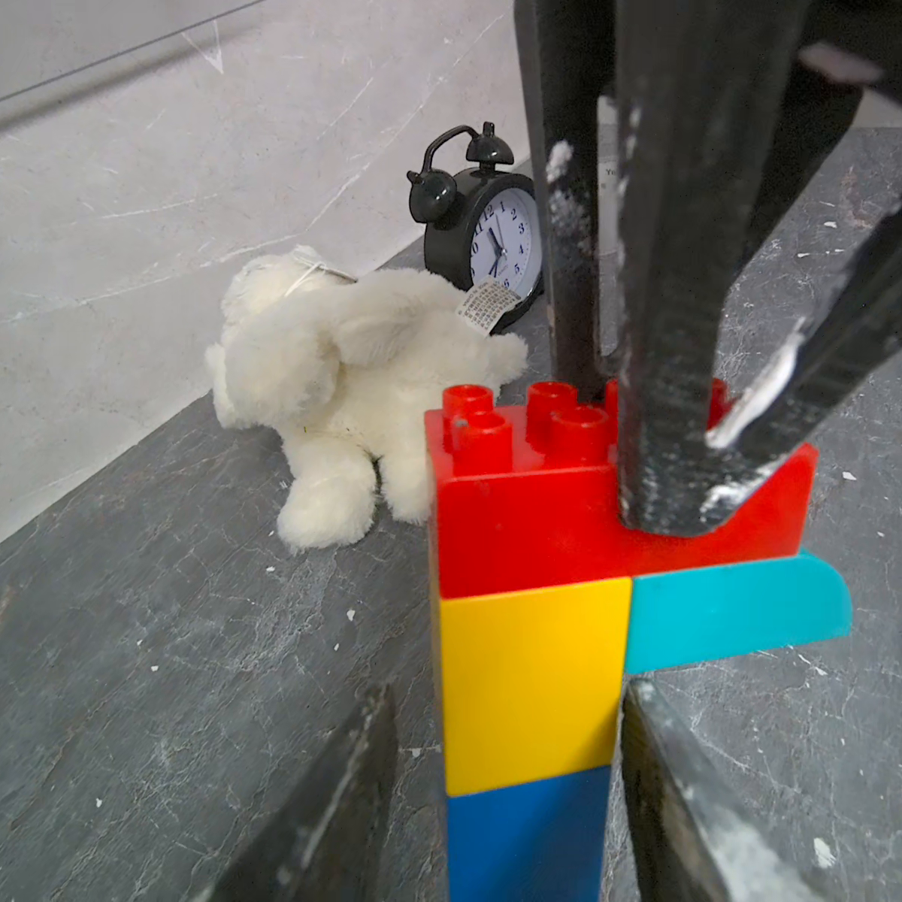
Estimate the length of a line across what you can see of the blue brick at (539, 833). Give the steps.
Actual size ≈ 2.9 cm
Edge pixels: (447, 833), (603, 833)
Size in the image = 603 - 447 = 156 px
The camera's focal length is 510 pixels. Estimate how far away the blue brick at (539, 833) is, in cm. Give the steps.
Distance from the camera = focal length * actual size / size in the image = 510 * 2.9 / 156 = 9.5 cm
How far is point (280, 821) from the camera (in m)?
0.063
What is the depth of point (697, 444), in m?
0.066
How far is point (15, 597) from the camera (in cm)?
34.3
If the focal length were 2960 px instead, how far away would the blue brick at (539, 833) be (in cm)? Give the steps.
Distance from the camera = focal length * actual size / size in the image = 2960 * 2.9 / 156 = 55.0 cm
